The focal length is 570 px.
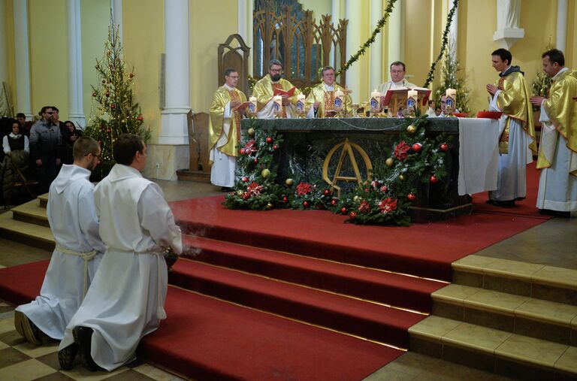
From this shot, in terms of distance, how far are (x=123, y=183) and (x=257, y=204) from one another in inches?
124

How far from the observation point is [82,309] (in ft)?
12.6

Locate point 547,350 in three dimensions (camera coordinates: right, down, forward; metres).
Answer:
(1.55, 0.96, 3.43)

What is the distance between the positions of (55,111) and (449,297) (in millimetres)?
8301

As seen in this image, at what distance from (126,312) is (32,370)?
728 millimetres

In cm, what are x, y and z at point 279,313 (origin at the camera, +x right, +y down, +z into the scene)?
(-7, 95, 444)

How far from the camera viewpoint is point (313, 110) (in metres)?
7.77

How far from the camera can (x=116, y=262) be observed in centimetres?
385

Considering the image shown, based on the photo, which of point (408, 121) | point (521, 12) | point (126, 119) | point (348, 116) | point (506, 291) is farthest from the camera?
point (521, 12)

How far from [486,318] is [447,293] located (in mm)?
323

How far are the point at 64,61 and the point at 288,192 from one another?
402 inches

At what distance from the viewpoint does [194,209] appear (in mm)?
7004

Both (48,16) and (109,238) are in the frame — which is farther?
(48,16)

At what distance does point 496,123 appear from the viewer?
6.66 metres

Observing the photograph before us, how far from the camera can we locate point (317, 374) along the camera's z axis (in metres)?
3.39

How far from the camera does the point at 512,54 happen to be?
13.6 metres

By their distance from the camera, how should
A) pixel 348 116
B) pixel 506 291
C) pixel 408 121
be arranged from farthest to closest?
pixel 348 116 → pixel 408 121 → pixel 506 291

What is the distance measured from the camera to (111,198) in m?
3.80

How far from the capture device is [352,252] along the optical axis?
4.76 metres

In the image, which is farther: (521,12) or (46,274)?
(521,12)

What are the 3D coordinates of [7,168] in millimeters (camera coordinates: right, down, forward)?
(-4813, -373, 9805)

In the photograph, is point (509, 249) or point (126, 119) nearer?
point (509, 249)

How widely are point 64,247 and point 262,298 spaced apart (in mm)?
1564
